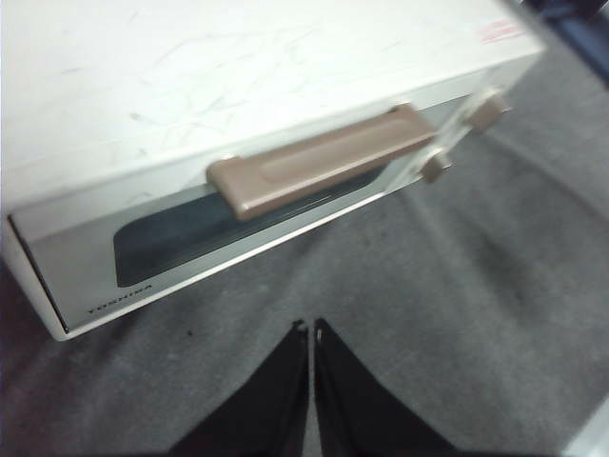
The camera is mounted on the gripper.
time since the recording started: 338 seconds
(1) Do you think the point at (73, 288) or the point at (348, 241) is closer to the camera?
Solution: From the camera's viewpoint, the closer of the point at (73, 288) and the point at (348, 241) is the point at (73, 288).
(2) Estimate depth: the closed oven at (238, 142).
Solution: The estimated depth of the closed oven at (238, 142) from the camera is 0.188 metres.
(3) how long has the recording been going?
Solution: it's been going for 338 seconds.
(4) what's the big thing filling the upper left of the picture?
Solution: a white toaster oven or microwave
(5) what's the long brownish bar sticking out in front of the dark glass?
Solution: a door handle
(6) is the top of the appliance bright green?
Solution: no, the top of the appliance is white.
